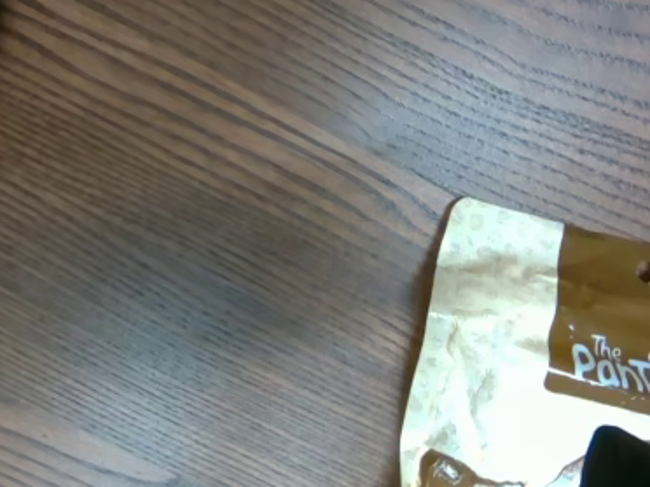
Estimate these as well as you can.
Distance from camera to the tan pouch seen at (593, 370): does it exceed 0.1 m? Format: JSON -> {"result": true}
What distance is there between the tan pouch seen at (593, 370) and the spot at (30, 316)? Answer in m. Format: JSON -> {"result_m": 0.219}
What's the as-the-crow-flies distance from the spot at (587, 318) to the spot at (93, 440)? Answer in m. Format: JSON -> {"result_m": 0.208}
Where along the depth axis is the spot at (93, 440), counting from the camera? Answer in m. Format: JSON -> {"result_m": 0.240}
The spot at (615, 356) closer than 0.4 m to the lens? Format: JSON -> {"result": true}
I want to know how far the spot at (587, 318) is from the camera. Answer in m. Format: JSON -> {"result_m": 0.215}
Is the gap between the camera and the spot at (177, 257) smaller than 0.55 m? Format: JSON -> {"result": true}
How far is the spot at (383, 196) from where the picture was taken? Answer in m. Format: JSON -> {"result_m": 0.219}
